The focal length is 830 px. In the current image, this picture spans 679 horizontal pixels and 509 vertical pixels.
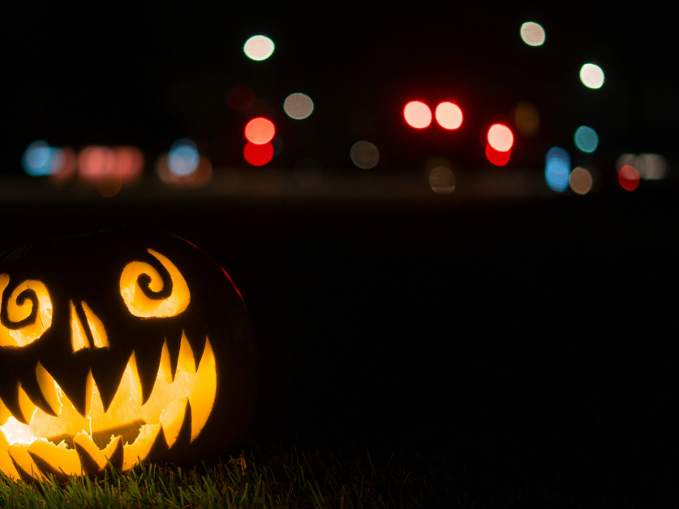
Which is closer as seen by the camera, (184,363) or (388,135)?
(184,363)

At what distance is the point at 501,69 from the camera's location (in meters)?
20.3

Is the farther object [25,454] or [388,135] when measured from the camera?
[388,135]

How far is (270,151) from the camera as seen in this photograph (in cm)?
4569

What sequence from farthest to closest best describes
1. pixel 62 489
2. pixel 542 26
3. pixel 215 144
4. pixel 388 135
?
pixel 215 144 > pixel 388 135 > pixel 542 26 > pixel 62 489

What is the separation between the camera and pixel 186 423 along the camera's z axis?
2498 millimetres

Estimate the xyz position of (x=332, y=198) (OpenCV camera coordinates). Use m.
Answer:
(-0.17, -1.31, 19.26)

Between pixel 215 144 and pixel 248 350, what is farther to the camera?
pixel 215 144

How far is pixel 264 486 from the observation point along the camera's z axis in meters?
2.36

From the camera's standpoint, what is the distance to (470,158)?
22.6 m

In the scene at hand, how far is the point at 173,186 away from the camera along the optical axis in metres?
27.2

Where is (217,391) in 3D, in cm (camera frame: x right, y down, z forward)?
(-38, 43, 256)

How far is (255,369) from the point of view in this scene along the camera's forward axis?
2689 millimetres

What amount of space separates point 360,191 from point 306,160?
2116 cm

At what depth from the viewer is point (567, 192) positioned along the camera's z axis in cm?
2091

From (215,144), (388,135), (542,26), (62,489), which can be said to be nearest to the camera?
(62,489)

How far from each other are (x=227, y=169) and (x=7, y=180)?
35.3 feet

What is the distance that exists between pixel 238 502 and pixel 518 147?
21866 millimetres

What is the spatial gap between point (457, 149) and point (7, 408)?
68.6ft

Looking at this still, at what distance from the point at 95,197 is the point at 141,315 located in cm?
1864

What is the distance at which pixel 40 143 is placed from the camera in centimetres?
3260

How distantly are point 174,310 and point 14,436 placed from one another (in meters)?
0.62

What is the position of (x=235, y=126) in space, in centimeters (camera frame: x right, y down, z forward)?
(-519, -639, 4116)
